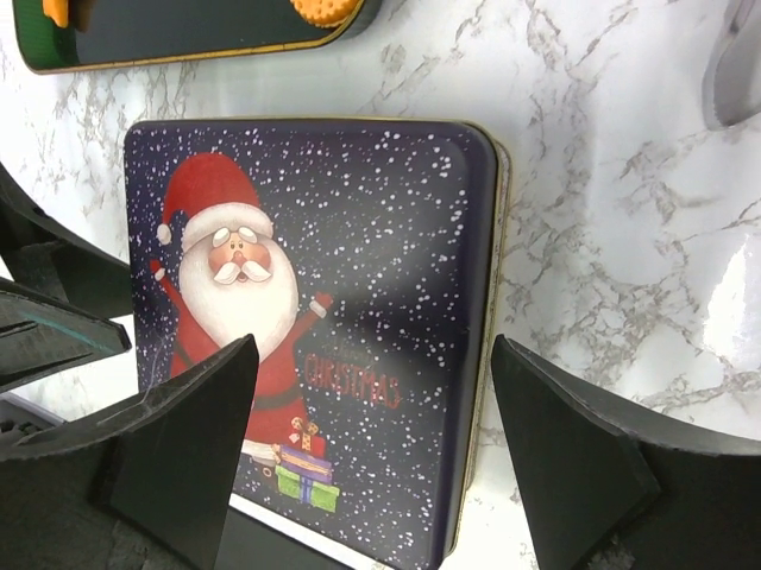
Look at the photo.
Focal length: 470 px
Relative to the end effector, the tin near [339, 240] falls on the left.
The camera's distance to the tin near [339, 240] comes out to 6.4in.
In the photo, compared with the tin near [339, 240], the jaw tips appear lower.
